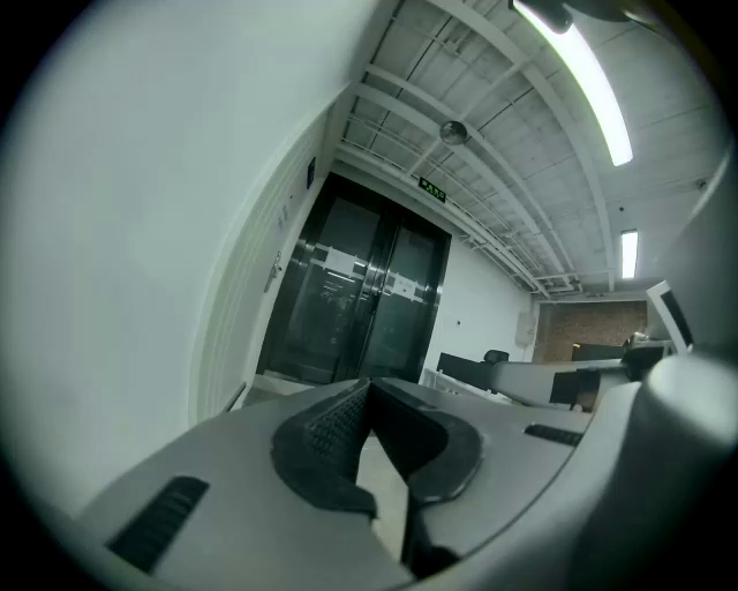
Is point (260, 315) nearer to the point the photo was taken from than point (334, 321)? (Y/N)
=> Y
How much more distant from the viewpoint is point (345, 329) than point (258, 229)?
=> 1.16 m
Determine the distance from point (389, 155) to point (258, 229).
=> 1.66 m
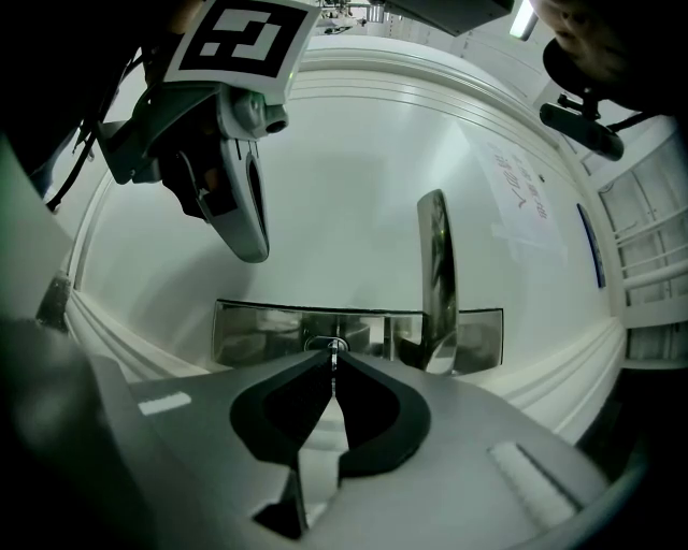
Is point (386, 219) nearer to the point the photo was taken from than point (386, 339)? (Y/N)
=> N
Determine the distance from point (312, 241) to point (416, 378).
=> 0.15 m
